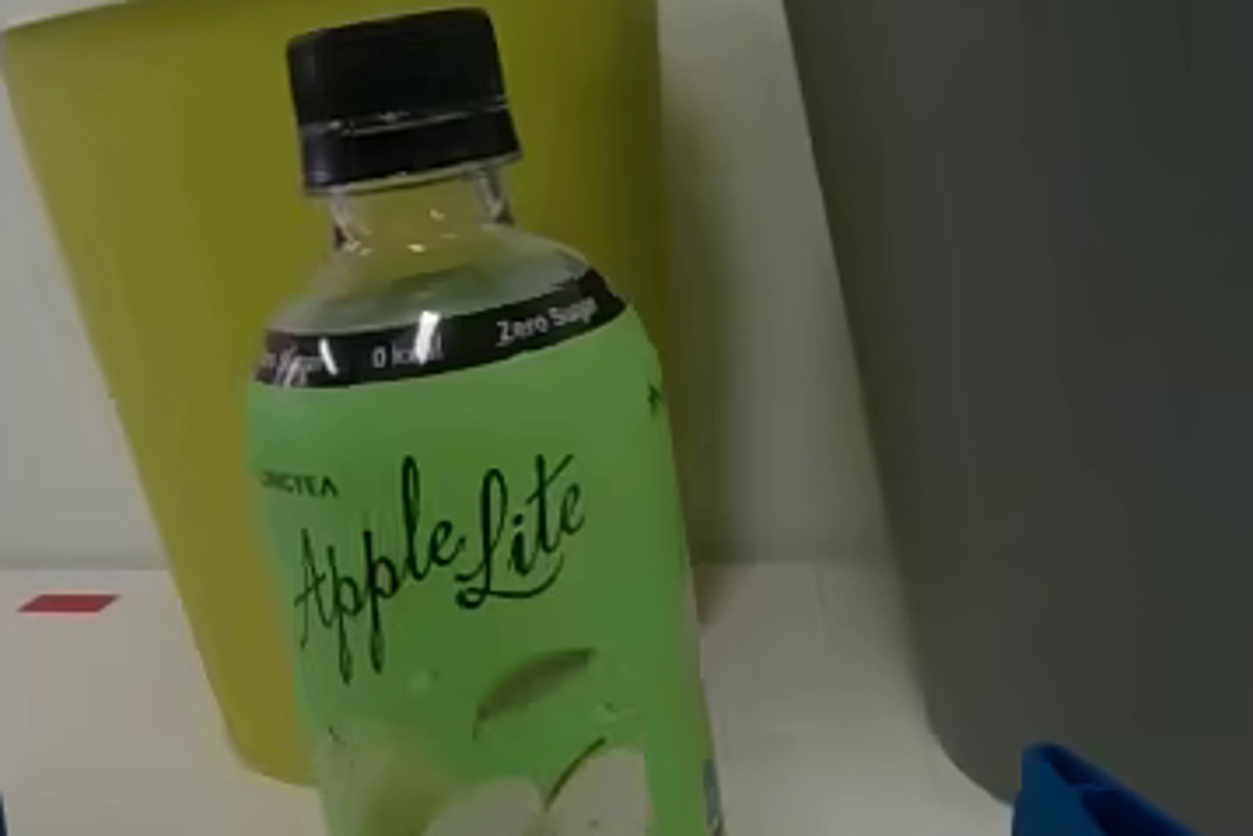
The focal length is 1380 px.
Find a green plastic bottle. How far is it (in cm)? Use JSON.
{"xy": [512, 746], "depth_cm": 18.6}
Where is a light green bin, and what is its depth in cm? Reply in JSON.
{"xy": [155, 295], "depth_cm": 35.7}
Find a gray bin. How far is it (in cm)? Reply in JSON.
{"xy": [1118, 330], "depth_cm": 27.4}
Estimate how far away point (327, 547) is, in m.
0.184
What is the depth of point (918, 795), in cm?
35.5
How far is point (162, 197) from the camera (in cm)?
34.1
